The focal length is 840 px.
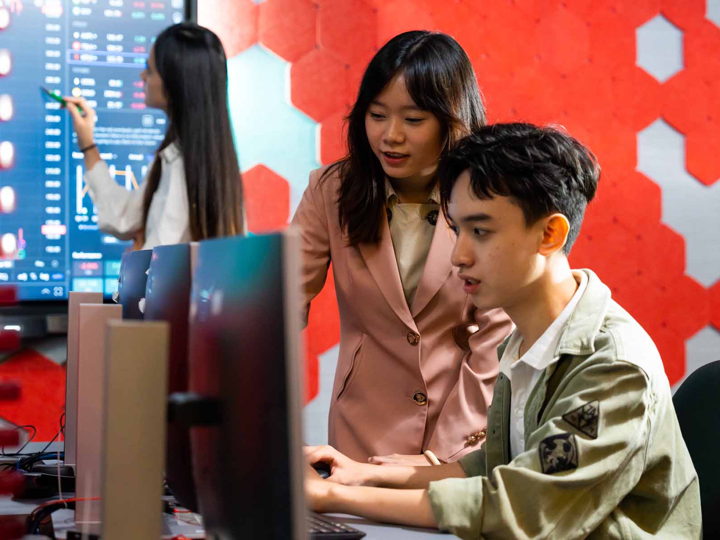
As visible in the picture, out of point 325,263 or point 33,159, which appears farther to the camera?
point 33,159

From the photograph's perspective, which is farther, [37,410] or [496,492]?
[37,410]

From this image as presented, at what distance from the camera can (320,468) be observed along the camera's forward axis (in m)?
1.36

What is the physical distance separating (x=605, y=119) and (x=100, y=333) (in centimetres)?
242

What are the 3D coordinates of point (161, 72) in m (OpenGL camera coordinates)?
(-0.44, 0.44, -1.86)

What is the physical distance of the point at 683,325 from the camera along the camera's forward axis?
3130mm

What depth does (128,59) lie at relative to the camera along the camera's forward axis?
102 inches

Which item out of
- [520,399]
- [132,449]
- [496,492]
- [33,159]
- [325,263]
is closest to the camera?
[132,449]

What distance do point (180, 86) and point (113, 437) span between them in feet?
4.41

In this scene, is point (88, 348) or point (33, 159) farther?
point (33, 159)

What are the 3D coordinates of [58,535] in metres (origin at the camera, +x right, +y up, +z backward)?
(-0.37, -0.33, -1.02)

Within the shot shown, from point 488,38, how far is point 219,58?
1.35 m

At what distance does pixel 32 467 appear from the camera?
1481 mm

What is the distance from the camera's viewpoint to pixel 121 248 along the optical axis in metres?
2.58

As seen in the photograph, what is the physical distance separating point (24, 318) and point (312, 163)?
103 centimetres

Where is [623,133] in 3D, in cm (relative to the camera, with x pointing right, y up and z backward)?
(97, 50, -309)

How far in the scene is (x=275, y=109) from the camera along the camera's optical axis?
278 centimetres

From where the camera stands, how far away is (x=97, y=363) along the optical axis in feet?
3.56

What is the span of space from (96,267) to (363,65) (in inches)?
43.2

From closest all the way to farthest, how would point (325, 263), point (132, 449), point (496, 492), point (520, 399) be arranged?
point (132, 449), point (496, 492), point (520, 399), point (325, 263)

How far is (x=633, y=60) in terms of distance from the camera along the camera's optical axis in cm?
309

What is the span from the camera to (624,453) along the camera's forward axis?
3.41ft

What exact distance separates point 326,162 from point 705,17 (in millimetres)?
1546
